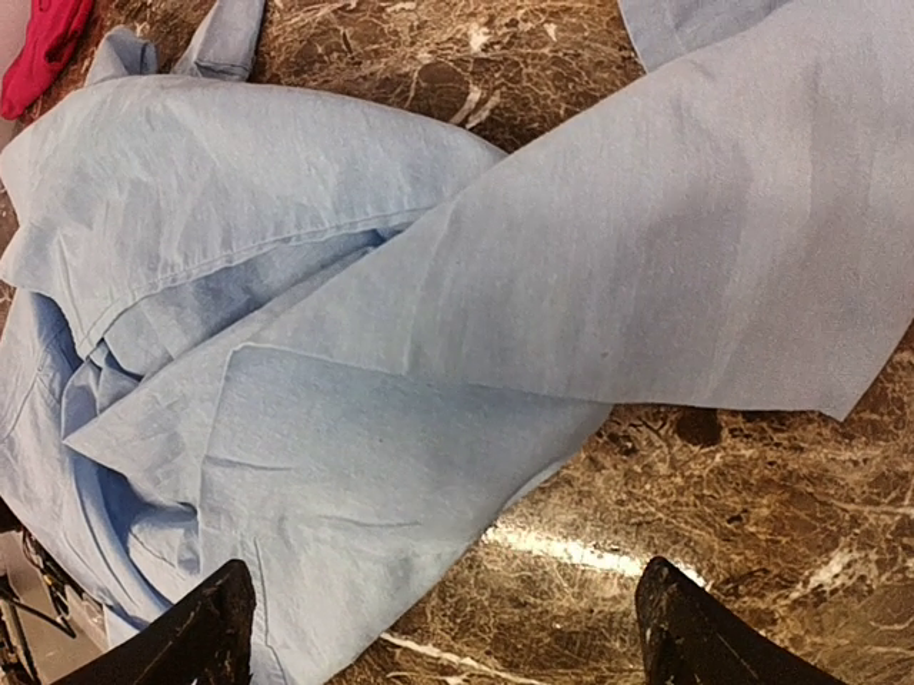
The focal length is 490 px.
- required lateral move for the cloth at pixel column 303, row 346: left
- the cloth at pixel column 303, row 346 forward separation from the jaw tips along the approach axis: 4.8 cm
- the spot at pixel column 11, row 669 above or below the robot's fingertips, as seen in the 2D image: below
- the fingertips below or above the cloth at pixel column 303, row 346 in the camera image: below
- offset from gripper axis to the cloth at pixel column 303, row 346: left 3.7 cm; up 3.4 cm
